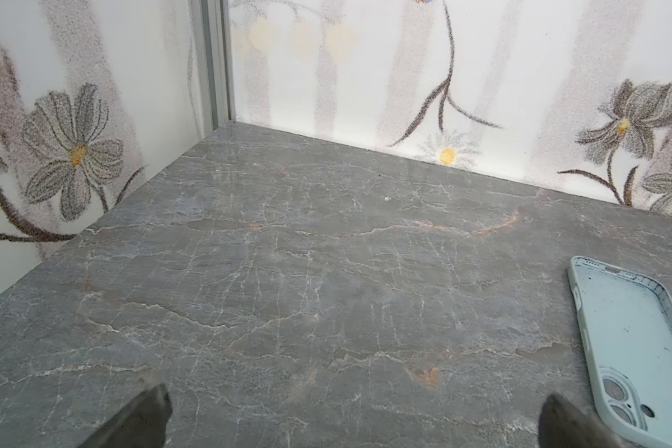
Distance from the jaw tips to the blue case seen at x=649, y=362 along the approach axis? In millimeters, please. approximately 118 mm
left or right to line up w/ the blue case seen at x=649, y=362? right
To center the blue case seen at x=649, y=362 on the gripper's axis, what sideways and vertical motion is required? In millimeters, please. 207 mm to the right, then 125 mm down
